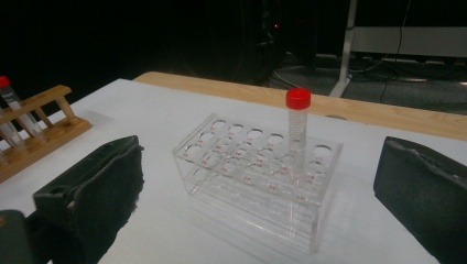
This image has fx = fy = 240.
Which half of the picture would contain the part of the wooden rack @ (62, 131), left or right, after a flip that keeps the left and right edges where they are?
left
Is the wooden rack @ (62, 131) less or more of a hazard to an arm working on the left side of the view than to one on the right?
more
